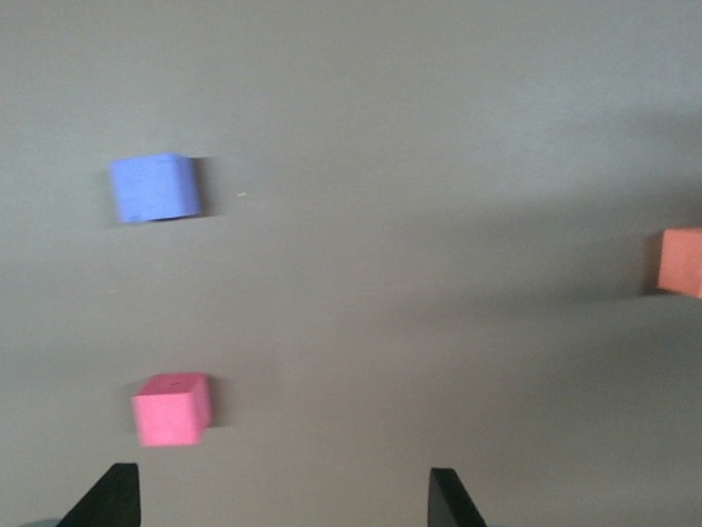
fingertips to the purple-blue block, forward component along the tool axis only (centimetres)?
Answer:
31.1
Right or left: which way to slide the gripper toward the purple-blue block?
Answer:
left
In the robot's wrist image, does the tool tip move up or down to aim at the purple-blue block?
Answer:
up
